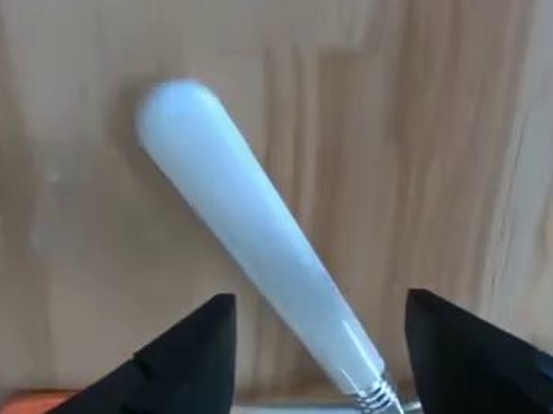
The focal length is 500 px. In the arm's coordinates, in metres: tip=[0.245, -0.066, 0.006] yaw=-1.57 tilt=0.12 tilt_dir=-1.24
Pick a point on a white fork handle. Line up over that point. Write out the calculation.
White fork handle: pixel (252, 243)
Going straight down, the gripper lands at: (314, 290)
Gap right in the image ≈ -0.015 m
Gap up in the image ≈ 0.012 m
Image right, in the arm's axes = (cos(yaw), sin(yaw)) = (cos(-1.57), sin(-1.57)) = (0.001, -1.000)
Image up, in the arm's axes = (-sin(yaw), cos(yaw)) = (1.000, 0.001)
Move = gap right × image right + gap up × image up = -0.015 × (0.001, -1.000) + 0.012 × (1.000, 0.001) = (0.012, 0.015) m
Target = tip + move = (0.245, -0.066) + (0.012, 0.015) = (0.257, -0.051) m
Distance to move = √(0.012² + 0.015²) = 0.019 m
Lined up before moving (within 0.02 m)? 0.019 < 0.02, so yes
